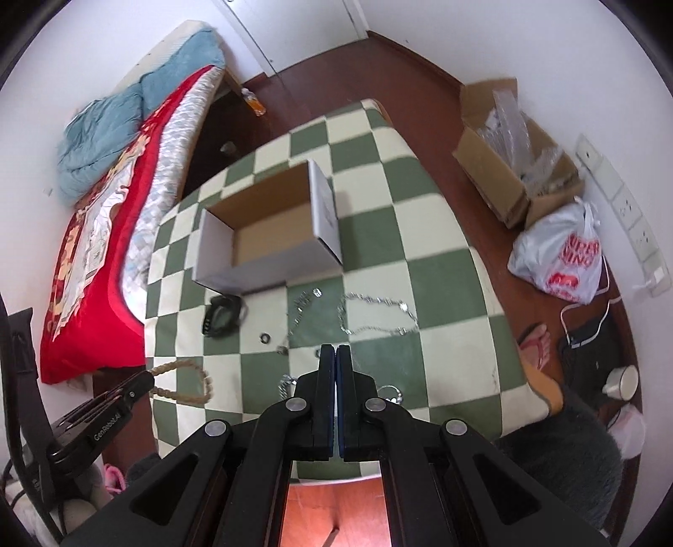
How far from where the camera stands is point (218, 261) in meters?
0.342

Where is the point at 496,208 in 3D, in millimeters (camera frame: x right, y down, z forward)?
(457, -220, 608)

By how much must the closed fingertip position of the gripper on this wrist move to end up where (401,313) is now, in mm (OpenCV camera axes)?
(71, -7, 140)

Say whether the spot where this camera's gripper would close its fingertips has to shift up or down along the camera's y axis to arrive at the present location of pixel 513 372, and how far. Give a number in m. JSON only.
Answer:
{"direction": "down", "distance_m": 0.051}

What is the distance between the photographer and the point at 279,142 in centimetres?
44.9

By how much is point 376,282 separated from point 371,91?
1.327m

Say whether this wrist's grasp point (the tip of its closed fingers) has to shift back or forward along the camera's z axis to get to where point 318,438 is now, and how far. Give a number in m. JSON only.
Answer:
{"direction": "back", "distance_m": 0.061}

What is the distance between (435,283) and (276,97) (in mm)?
1827

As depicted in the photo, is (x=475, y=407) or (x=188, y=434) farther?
(x=188, y=434)

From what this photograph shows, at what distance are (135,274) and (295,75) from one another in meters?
1.873

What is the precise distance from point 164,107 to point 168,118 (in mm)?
484

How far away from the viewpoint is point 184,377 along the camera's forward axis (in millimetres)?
350

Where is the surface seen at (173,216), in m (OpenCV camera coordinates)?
(-0.384, -0.165, 0.516)

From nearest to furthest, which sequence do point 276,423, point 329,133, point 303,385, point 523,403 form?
1. point 276,423
2. point 303,385
3. point 523,403
4. point 329,133

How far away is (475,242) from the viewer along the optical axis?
2.275ft

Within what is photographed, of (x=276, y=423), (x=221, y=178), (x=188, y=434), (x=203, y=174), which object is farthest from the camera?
(x=203, y=174)

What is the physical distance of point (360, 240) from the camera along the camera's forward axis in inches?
12.41

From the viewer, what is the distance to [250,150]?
1257 millimetres

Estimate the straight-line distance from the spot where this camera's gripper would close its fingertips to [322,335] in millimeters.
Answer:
166

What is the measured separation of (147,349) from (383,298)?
1.511ft

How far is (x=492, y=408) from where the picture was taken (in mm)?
202

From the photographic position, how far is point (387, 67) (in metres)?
1.161

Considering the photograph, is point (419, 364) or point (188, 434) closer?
point (419, 364)

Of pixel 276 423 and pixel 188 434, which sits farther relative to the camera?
pixel 188 434

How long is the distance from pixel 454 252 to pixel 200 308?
0.376m

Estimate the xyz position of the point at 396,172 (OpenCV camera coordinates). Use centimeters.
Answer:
(8.5, -15.7, 33.0)

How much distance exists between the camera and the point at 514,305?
59.5cm
